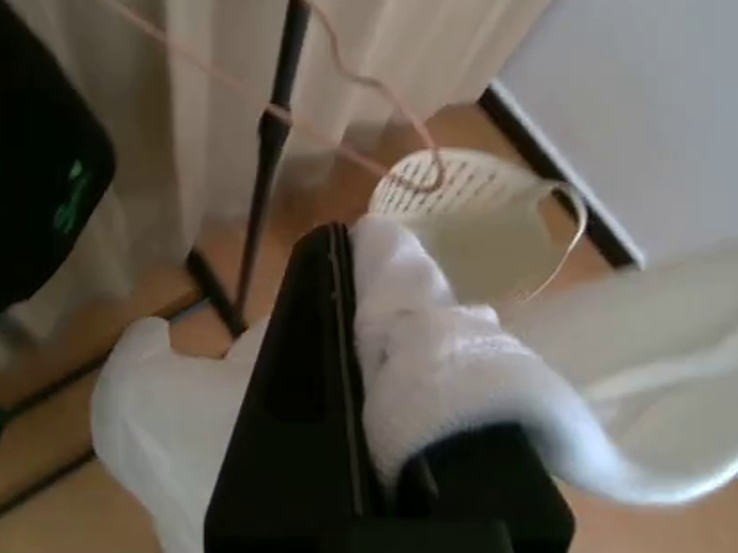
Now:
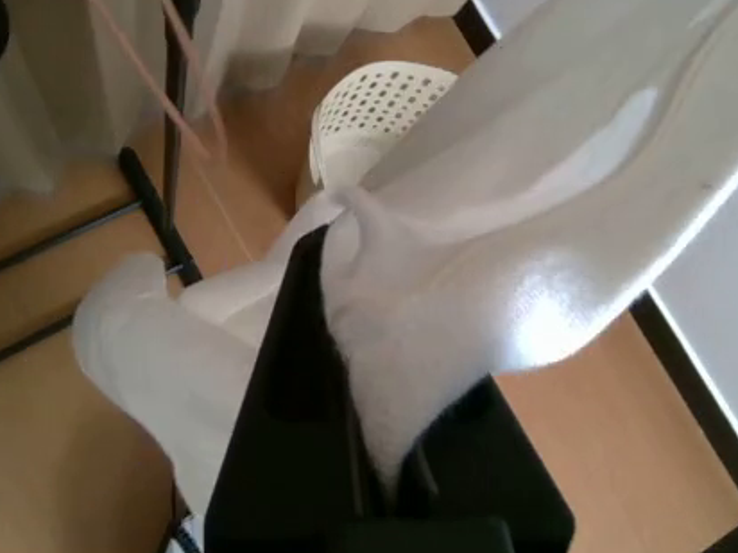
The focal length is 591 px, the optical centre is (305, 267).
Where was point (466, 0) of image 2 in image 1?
[487, 87]
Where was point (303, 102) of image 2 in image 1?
[348, 193]
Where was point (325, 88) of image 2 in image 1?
[373, 180]
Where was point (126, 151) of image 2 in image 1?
[193, 252]
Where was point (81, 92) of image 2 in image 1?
[159, 205]
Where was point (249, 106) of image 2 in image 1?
[300, 201]
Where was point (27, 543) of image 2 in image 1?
out of view
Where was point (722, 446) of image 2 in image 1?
out of view
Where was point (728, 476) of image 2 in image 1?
out of view
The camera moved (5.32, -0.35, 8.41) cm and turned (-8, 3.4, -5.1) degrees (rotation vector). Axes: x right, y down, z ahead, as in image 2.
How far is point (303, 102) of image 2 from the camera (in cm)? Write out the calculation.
In image 1: (348, 193)
Lens distortion: small
With the camera's turn undone = (348, 193) rotated by (8, -3.4, 5.1) degrees = (324, 110)
Shift in x = 324 - 303 = 21 px
Pixels from centre = 324 - 305 = 19 px
Depth = (focal length * move right - pixels from centre * move ahead) / shift = (591 * 5.32 - 19 * 8.41) / 21 = (3144.12 - 159.79) / 21 = 2984.33 / 21 = 142.1 cm
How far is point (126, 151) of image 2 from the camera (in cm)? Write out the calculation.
In image 1: (193, 252)
Lens distortion: small
With the camera's turn undone = (193, 252) rotated by (8, -3.4, 5.1) degrees = (160, 156)
Shift in x = 160 - 126 = 34 px
Pixels from centre = 160 - 305 = -145 px
Depth = (focal length * move right - pixels from centre * move ahead) / shift = (591 * 5.32 - (-145) * 8.41) / 34 = (3144.12 - (-1219.45)) / 34 = 4363.57 / 34 = 128.3 cm
